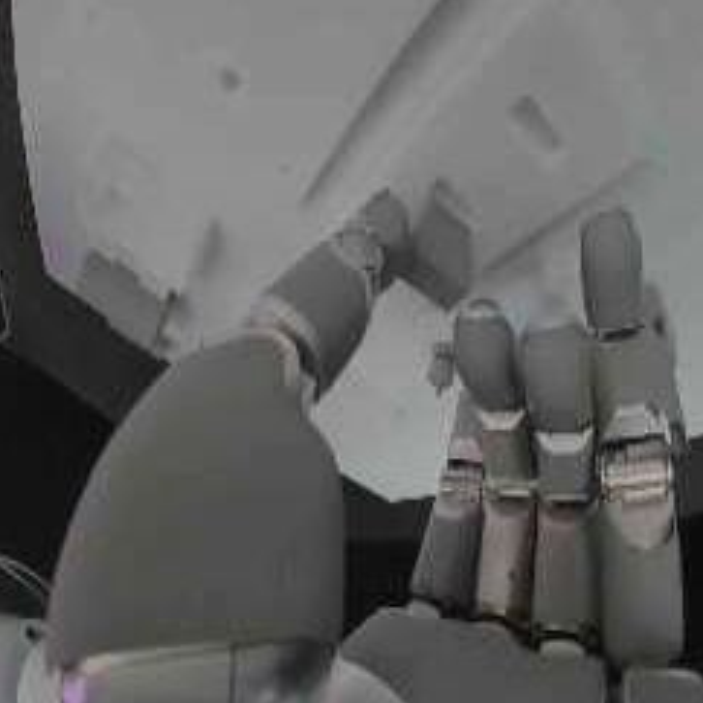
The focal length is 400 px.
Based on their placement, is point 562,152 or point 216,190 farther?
point 216,190

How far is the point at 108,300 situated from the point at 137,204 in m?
0.060

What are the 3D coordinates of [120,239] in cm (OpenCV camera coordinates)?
(-12.9, -5.1, 20.1)

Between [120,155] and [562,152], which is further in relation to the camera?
[120,155]

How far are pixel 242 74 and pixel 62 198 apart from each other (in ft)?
0.544

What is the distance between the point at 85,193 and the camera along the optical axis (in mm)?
176

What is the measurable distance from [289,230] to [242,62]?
67 mm

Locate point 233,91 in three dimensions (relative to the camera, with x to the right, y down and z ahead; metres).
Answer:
(-0.042, -0.072, 0.126)

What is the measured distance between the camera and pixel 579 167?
0.104 metres

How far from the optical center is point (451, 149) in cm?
11.7

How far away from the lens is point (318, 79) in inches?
4.50

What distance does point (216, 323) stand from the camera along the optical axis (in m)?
0.249

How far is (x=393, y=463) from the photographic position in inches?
12.89

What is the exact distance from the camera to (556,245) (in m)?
0.135

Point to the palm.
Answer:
(521,565)

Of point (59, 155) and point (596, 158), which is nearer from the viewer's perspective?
point (596, 158)

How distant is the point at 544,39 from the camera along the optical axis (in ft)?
0.278

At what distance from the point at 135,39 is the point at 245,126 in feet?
0.171
